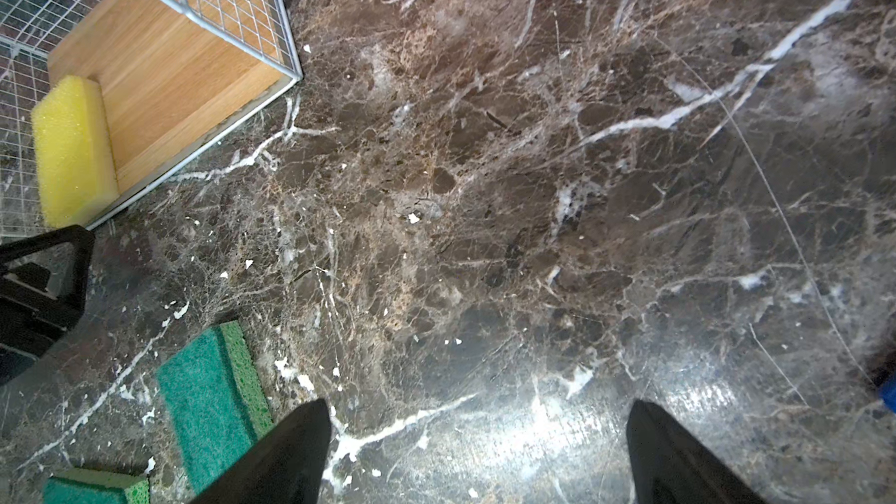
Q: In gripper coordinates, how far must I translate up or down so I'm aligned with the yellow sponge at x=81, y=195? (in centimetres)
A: 2.2 down
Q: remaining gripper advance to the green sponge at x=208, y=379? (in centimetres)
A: 11.2
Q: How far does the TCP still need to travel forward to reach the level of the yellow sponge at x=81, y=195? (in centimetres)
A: 21.5
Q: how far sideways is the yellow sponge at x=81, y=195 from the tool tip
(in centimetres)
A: 35.4 left
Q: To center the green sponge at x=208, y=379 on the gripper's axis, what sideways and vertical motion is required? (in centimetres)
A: 20.0 left, then 11.8 down
